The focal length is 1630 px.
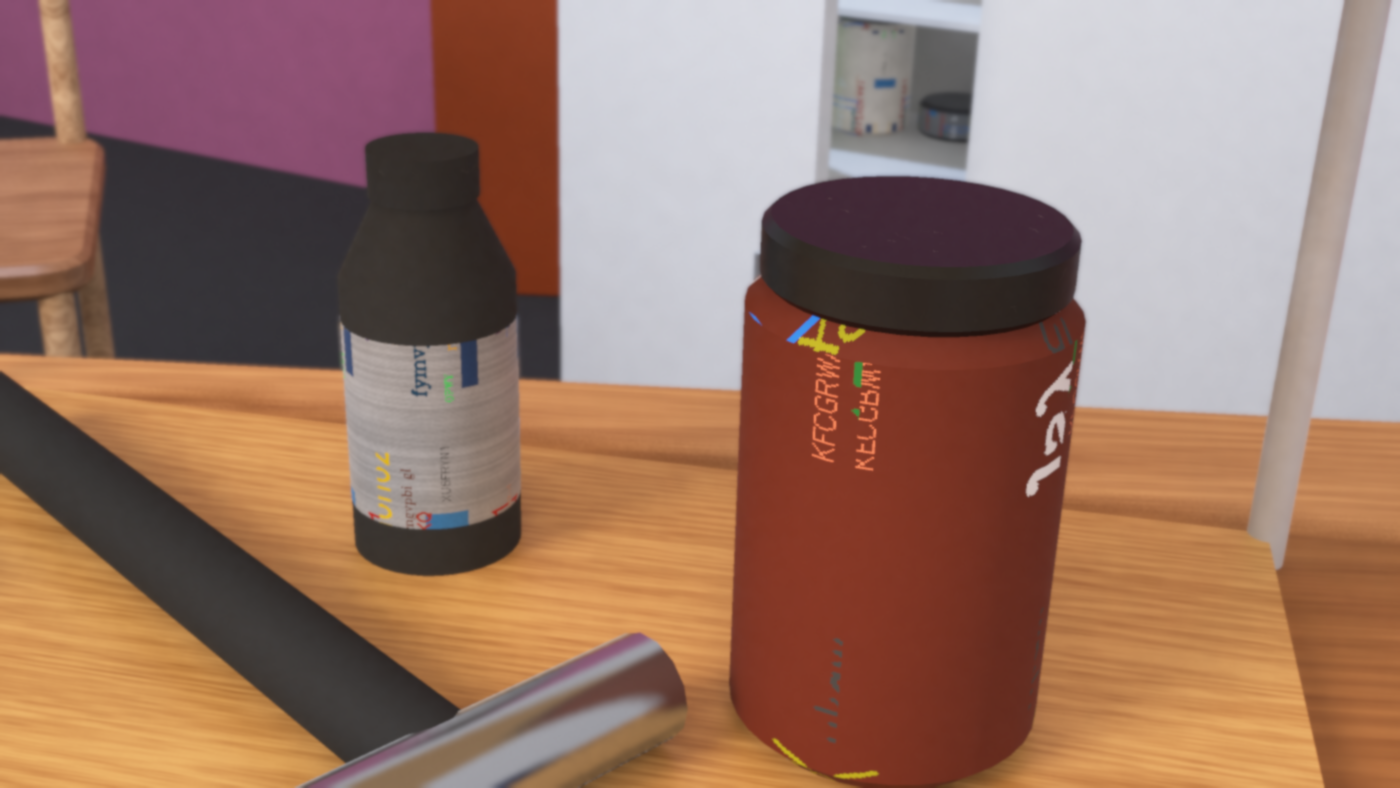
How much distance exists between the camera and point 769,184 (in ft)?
4.55

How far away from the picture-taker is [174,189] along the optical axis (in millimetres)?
3081

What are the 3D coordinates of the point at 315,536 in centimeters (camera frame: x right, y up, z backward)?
(-11.2, -4.2, -47.7)

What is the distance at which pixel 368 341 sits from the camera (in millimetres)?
433

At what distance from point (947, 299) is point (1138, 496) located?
240 millimetres

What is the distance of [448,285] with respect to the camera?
42.7 cm

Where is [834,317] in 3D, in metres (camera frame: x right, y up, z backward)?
(0.027, 0.016, -0.331)

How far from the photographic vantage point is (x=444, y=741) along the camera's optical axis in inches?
13.50

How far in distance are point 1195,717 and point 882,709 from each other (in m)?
0.10

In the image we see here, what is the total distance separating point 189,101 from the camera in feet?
10.73

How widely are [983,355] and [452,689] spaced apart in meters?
0.16

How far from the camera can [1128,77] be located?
1386 mm

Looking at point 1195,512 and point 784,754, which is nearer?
point 784,754

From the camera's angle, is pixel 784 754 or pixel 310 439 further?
pixel 310 439

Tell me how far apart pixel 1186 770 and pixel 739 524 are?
0.397 ft

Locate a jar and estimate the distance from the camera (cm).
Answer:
[901,474], 33.6 cm

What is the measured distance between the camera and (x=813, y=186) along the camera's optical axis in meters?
0.37

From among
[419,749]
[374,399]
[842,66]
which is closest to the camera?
[419,749]
